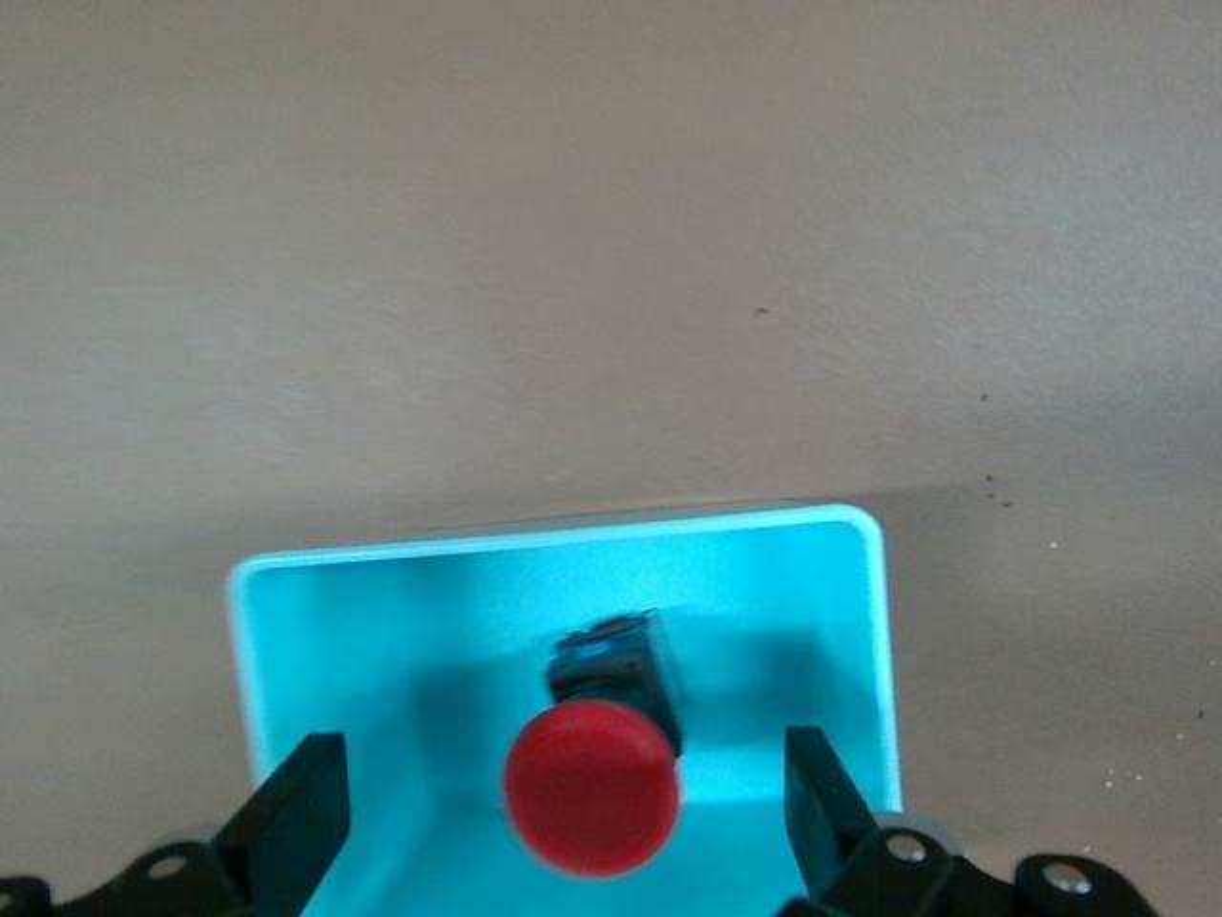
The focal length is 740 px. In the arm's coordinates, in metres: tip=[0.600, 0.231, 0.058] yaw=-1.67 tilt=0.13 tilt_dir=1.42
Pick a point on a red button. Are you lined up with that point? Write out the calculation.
Red button: at (590, 786)
Where the gripper would land: (570, 746)
Offset right in the image ≈ 0.006 m
Offset up in the image ≈ -0.002 m
Image right, in the arm's axes = (cos(yaw), sin(yaw)) = (cos(-1.67), sin(-1.67)) = (-0.099, -0.995)
Image up, in the arm's axes = (-sin(yaw), cos(yaw)) = (0.995, -0.099)
Move = offset right * image right + offset up * image up = 0.006 * (-0.099, -0.995) + (-0.002) * (0.995, -0.099) = (-0.003, -0.006) m
Goal = tip + move = (0.600, 0.231) + (-0.003, -0.006) = (0.597, 0.225) m
Length of the move = sqrt((-0.003)^2 + (-0.006)^2) = 0.007 m
Lined up (within 0.02 m)? 0.007 < 0.02, so yes
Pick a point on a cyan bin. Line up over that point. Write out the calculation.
Cyan bin: at (850, 574)
Where the gripper would land: (570, 746)
Offset right in the image ≈ 0.063 m
Offset up in the image ≈ 0.035 m
Image right, in the arm's axes = (cos(yaw), sin(yaw)) = (cos(-1.67), sin(-1.67)) = (-0.099, -0.995)
Image up, in the arm's axes = (-sin(yaw), cos(yaw)) = (0.995, -0.099)
Move = offset right * image right + offset up * image up = 0.063 * (-0.099, -0.995) + 0.035 * (0.995, -0.099) = (0.029, -0.066) m
Goal = tip + move = (0.600, 0.231) + (0.029, -0.066) = (0.629, 0.165) m
Length of the move = sqrt(0.029^2 + (-0.066)^2) = 0.072 m
Lined up before the move (within 0.02 m)? 0.072 >= 0.02, so no
